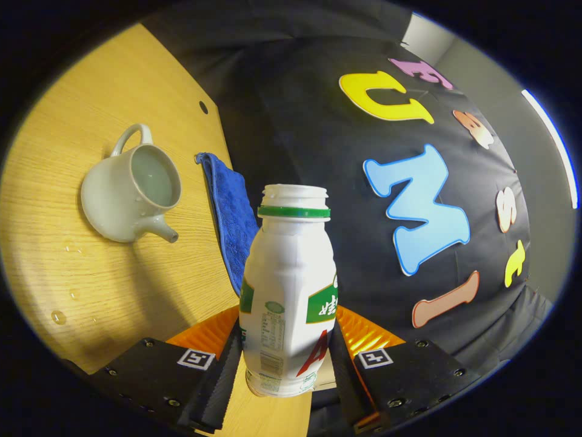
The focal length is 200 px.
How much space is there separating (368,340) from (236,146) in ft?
1.947

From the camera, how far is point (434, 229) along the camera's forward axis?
428mm

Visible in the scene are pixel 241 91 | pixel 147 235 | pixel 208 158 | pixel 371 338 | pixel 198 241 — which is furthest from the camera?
pixel 241 91

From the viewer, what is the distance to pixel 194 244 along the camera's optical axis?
0.301 metres

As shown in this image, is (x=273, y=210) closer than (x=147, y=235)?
Yes

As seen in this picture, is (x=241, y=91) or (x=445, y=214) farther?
(x=241, y=91)

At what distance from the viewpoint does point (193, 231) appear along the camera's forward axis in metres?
0.311

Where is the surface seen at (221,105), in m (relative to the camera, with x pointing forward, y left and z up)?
(0.551, 0.245, 0.464)

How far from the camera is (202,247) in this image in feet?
1.039

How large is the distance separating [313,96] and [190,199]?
1.634 feet

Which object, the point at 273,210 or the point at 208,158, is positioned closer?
the point at 273,210

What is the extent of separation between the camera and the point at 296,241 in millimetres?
84

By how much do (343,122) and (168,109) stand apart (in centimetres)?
46.8

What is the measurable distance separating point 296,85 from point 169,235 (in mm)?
647

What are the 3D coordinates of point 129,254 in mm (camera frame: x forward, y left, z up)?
(162, 187, -45)

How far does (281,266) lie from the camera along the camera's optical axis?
0.267 feet

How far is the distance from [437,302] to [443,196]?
0.386 metres

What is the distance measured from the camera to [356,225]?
459 mm

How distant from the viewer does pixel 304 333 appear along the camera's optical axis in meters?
0.080

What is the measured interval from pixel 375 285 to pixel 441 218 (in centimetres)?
28.7

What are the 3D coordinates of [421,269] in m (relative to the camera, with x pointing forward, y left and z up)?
(0.436, -0.367, -0.160)

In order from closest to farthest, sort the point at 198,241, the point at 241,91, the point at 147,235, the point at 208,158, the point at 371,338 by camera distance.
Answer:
1. the point at 371,338
2. the point at 147,235
3. the point at 198,241
4. the point at 208,158
5. the point at 241,91

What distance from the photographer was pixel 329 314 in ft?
0.286
